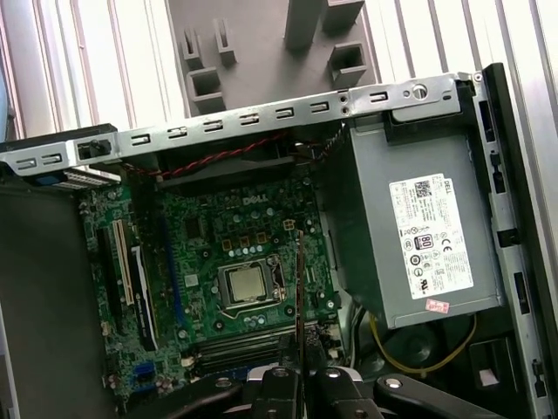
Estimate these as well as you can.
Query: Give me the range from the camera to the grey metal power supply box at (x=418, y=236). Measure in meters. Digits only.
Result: 0.226
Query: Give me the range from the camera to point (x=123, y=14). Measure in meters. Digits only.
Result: 0.376
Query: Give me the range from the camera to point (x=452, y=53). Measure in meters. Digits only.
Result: 0.389
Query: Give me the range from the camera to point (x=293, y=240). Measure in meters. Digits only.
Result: 0.364
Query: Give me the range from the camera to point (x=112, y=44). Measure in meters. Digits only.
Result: 0.374
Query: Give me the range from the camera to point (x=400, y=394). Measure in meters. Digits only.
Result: 0.104
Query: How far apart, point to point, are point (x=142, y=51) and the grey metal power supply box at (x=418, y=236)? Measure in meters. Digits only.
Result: 0.342
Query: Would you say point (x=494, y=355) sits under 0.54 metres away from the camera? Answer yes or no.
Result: yes
